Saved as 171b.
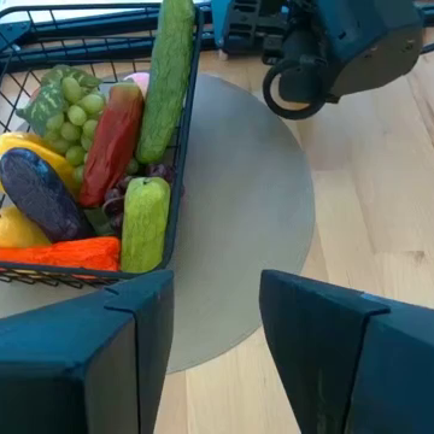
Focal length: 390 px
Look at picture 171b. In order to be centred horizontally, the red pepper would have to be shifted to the right.
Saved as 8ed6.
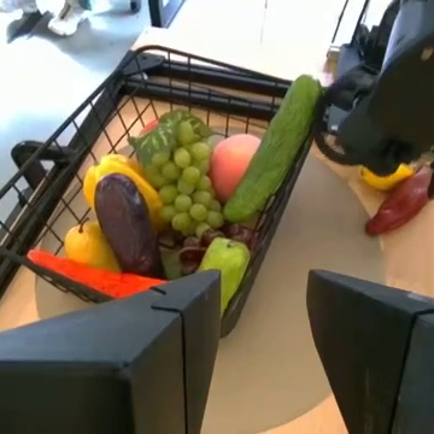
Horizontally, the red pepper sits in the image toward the right.
